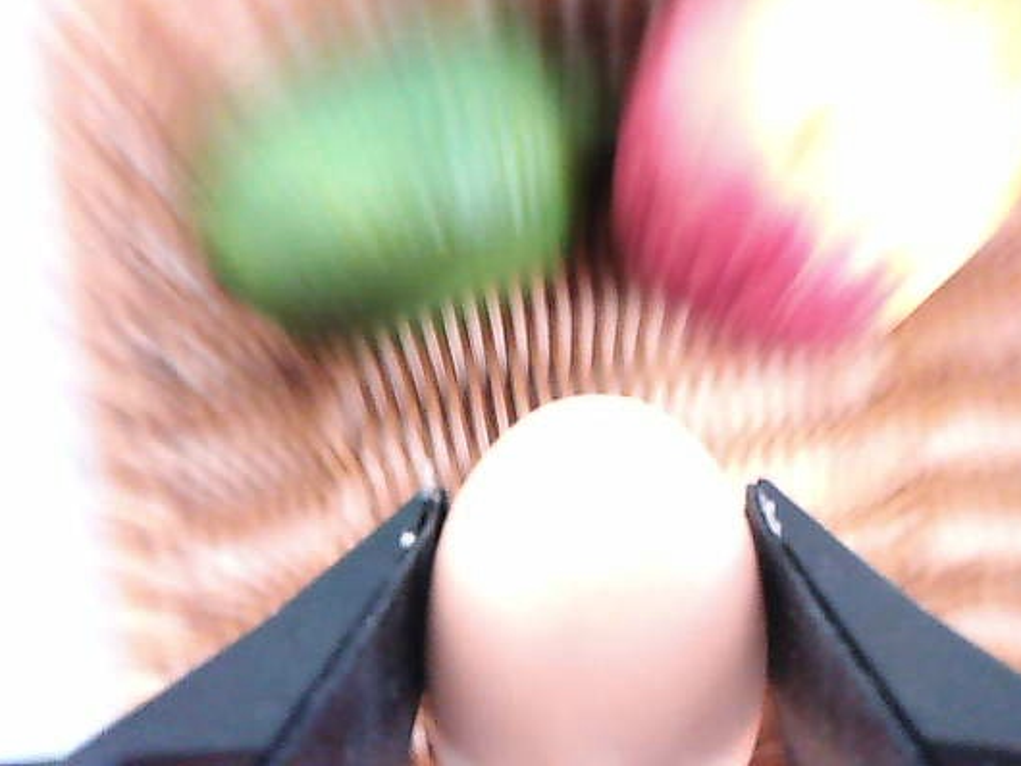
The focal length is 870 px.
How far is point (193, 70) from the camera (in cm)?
18.6
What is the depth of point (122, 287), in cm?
17.9
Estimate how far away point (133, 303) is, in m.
0.181
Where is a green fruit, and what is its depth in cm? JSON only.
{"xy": [395, 183], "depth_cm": 16.9}
